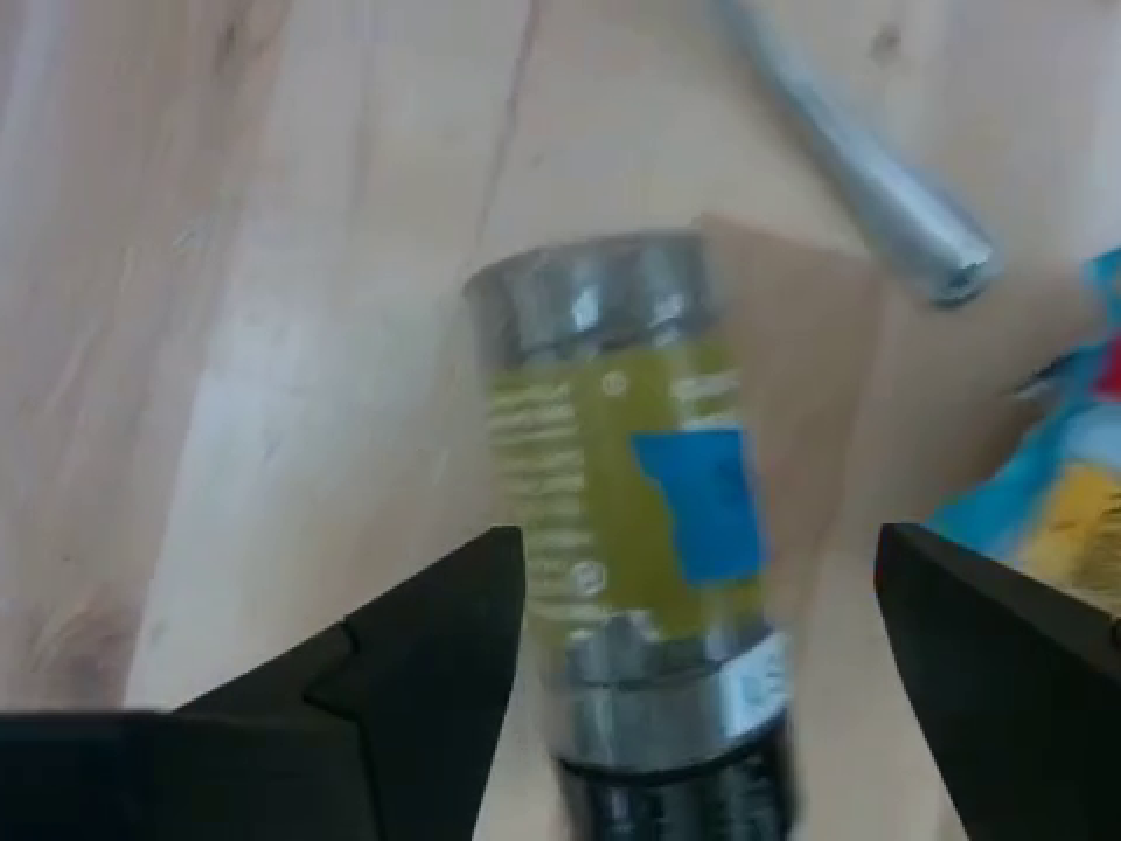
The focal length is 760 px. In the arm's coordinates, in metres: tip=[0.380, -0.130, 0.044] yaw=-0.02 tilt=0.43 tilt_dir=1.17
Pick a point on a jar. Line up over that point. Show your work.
Jar: pixel (627, 505)
Going straight down, the gripper lands at: (700, 553)
Error right in the picture ≈ -0.012 m
Error up in the picture ≈ 0.007 m
Picture right, in the arm's axes = (cos(yaw), sin(yaw)) = (cos(-0.02), sin(-0.02)) = (1.000, -0.020)
Picture up, in the arm's axes = (-sin(yaw), cos(yaw)) = (0.020, 1.000)
Move = error right × picture right + error up × picture up = -0.012 × (1.000, -0.020) + 0.007 × (0.020, 1.000) = (-0.012, 0.007) m
Target = tip + move = (0.380, -0.130) + (-0.012, 0.007) = (0.368, -0.123) m
Distance to move = √((-0.012)² + 0.007²) = 0.014 m
Lined up already (within 0.02 m)? 0.014 < 0.02, so yes
